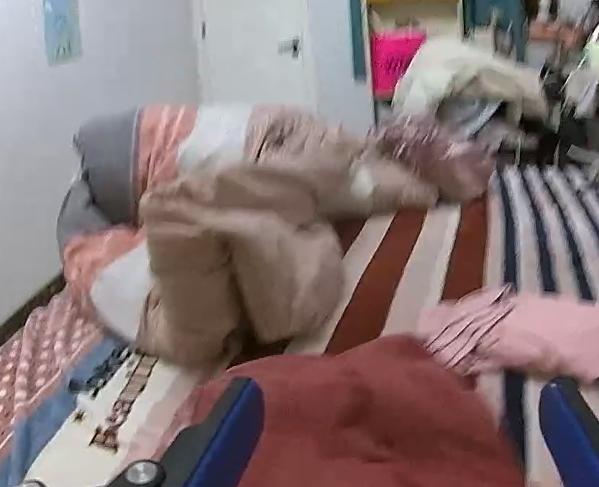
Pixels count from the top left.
Q1. what is distance of the spot at pixel (564,77) to the camera
A1. 201.8 cm

Q2. Report the point-to-point distance between the spot at pixel (257,77) and the spot at pixel (483,234).
A2. 270.3 cm

Q3. How far away from the viewer does the spot at pixel (453,202) sit?
A3. 103.1 cm

Q4. What is the distance between the camera and the spot at pixel (483,234)?
A4. 85.3 cm

Q5. With the spot at pixel (82,468) as zero, what's the depth of the spot at pixel (103,306)?
A5. 26.2 cm

Q6. Does the spot at pixel (257,77) lie beyond 150 cm of the camera?
A6. yes

